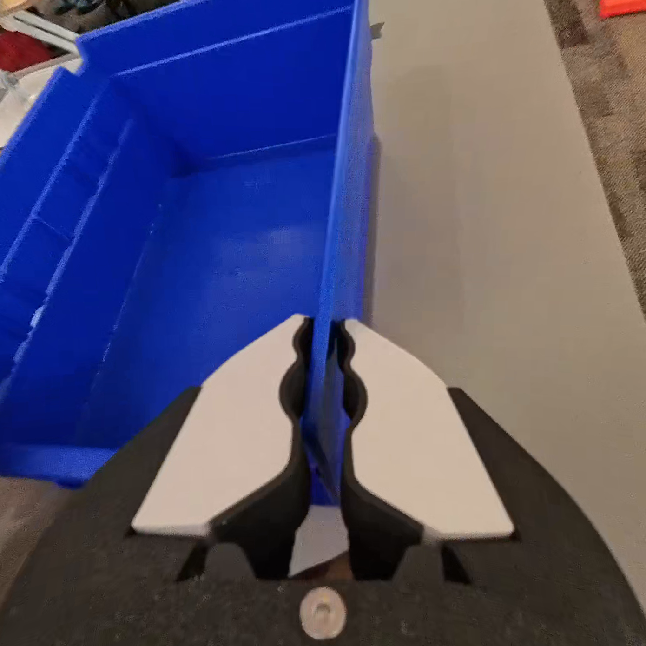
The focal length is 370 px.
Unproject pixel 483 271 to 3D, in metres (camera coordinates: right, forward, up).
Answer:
(0.093, 0.220, 0.028)

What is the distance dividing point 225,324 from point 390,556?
0.674ft

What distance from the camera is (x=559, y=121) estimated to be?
259 mm

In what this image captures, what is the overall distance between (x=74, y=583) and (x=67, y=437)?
0.738 feet

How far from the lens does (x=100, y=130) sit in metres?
0.287

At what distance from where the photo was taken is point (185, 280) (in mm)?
284

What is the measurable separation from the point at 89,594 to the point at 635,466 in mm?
196

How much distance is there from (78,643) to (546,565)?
0.217 feet

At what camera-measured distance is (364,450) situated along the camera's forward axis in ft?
0.246

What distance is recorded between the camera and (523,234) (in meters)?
0.224

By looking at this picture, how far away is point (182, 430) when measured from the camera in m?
0.080

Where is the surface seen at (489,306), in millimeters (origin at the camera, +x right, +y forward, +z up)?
(92, 208, 7)

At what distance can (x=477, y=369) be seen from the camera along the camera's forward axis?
192 mm

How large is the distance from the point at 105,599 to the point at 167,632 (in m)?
0.013

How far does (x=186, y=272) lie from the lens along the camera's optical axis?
287 mm

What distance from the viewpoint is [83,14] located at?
2.911 metres

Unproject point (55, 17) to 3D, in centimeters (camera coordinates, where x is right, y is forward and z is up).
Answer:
(-194.7, 296.1, 219.3)
